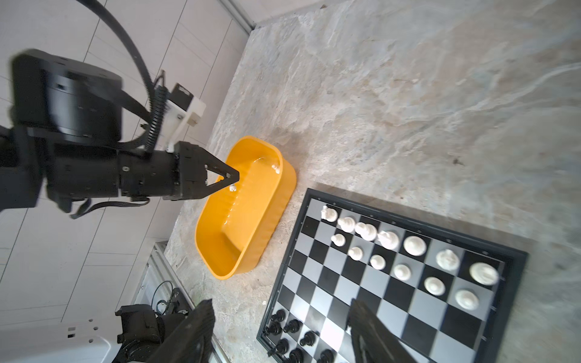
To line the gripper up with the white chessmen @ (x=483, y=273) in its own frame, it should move 19.7cm right and 6.1cm down.
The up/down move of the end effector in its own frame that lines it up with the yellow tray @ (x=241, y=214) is 15.7cm down.
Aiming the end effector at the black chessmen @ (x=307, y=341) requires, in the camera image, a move down.
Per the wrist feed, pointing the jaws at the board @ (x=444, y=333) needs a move down.
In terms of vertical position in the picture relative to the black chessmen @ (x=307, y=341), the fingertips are further up.
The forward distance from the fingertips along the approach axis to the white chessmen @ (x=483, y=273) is 7.9cm.
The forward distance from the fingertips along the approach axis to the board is 6.1cm.
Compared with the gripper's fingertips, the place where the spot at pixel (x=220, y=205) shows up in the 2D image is higher.
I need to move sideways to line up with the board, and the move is 16.9cm right.
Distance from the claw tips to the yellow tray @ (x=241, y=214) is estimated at 37.8cm.
